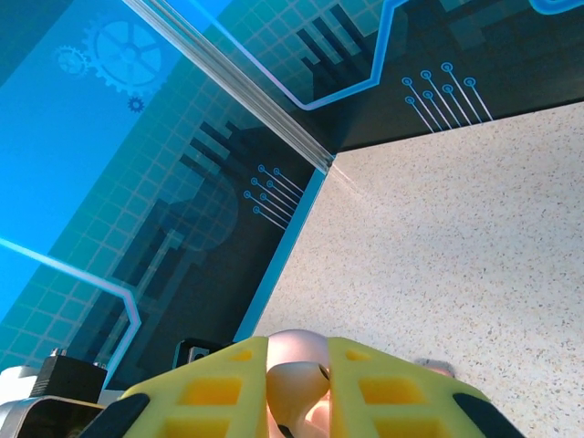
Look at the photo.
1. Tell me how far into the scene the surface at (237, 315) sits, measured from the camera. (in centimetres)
About 83 cm.
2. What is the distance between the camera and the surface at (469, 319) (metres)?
About 0.45 m.
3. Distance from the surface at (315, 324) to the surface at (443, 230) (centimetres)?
About 27 cm.
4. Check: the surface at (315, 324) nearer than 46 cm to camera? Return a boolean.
False
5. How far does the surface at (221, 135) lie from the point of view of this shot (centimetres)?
About 80 cm.
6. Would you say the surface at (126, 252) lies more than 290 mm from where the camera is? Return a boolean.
True
